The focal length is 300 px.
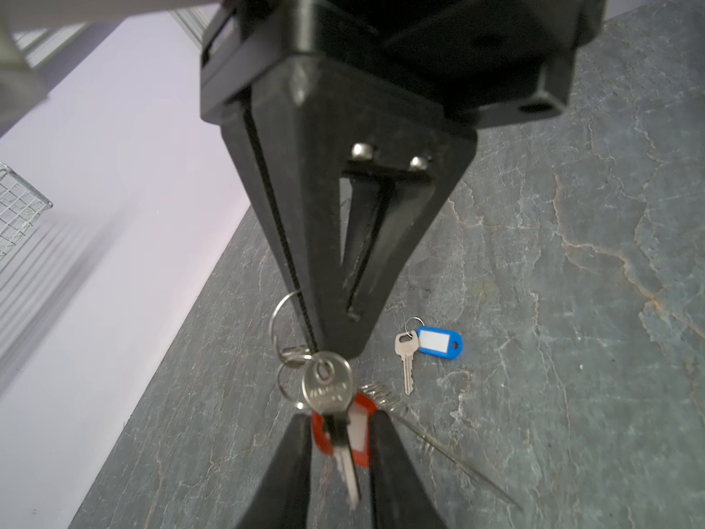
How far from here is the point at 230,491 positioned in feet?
0.995

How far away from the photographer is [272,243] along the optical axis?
0.298 feet

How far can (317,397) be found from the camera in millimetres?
89

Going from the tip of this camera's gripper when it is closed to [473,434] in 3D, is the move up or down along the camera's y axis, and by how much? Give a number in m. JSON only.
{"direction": "down", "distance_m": 0.065}

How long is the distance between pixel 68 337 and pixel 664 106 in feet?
2.563

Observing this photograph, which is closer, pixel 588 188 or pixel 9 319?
pixel 588 188

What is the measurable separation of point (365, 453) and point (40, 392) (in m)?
0.583

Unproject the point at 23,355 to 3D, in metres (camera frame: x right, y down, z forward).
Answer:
(-0.486, 0.125, 0.406)

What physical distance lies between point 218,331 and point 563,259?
1.488 feet

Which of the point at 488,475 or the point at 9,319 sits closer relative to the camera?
the point at 488,475

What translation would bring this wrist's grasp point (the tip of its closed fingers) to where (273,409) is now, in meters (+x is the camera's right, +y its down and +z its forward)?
(-0.081, 0.101, 0.234)

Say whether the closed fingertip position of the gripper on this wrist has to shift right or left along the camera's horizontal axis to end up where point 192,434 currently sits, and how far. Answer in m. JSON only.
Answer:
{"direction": "left", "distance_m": 0.203}

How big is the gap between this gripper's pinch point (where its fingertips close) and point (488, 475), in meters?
0.171

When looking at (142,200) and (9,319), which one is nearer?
(9,319)

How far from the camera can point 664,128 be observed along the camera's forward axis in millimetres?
268

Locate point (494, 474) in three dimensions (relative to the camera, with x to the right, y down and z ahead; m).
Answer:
(0.094, 0.131, 0.206)

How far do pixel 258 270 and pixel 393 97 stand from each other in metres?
0.462

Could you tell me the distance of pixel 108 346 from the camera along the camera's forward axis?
48.1cm

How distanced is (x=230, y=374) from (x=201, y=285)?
273 millimetres

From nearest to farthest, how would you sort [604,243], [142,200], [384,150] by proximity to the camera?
1. [384,150]
2. [604,243]
3. [142,200]

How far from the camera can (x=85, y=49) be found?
0.457 metres

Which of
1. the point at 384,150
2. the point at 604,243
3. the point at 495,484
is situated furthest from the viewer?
the point at 604,243

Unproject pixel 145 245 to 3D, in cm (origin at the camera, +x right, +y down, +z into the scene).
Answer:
(-38.8, -3.3, 53.0)

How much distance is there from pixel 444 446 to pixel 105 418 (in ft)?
1.816

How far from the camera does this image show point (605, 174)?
0.895ft

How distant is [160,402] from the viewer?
0.450m

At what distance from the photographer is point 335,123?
6.1cm
